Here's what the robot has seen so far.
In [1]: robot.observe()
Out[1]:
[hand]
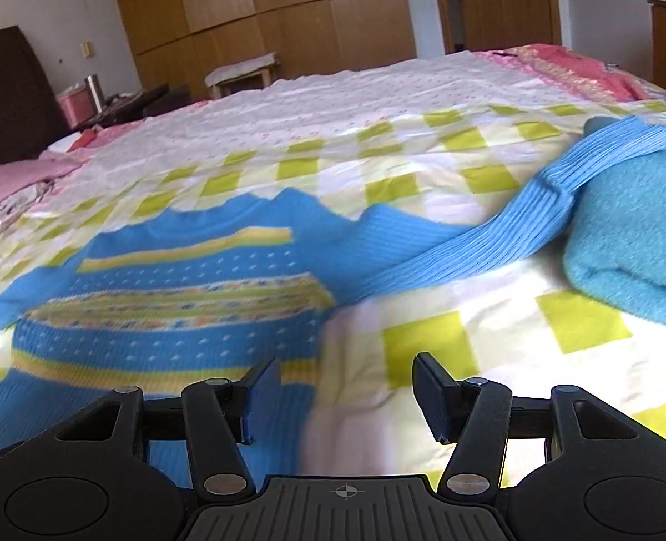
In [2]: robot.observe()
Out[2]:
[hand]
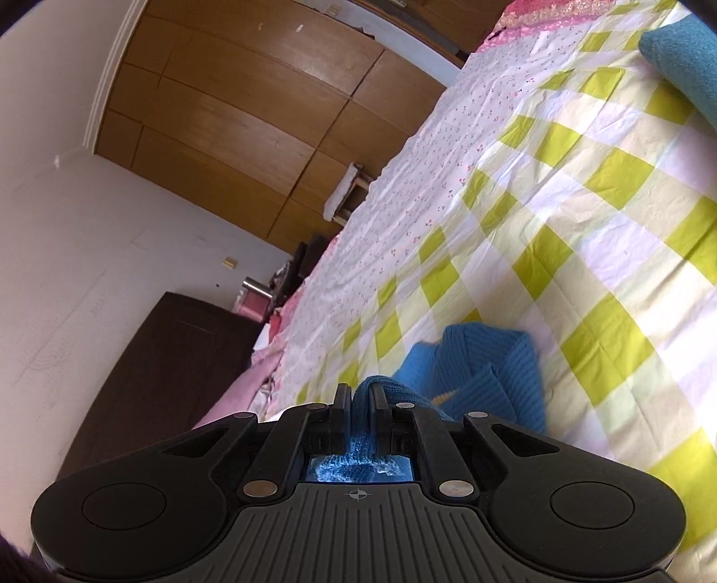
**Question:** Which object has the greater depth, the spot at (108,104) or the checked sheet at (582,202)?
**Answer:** the spot at (108,104)

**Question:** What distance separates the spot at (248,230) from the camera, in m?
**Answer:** 2.48 m

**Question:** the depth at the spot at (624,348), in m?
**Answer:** 0.16 m

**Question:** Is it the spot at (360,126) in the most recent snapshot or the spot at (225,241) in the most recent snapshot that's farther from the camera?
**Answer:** the spot at (225,241) in the most recent snapshot

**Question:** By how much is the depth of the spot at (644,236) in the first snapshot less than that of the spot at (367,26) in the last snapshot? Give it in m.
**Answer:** 1.62 m

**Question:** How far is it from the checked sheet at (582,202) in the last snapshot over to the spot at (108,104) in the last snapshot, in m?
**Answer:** 3.06 m

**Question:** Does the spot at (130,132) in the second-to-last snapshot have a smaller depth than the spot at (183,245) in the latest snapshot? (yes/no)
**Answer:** yes

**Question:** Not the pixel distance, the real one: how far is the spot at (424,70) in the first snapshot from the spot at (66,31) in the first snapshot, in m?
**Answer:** 1.82 m

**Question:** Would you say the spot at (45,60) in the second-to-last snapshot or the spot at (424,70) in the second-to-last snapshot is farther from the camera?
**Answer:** the spot at (45,60) in the second-to-last snapshot

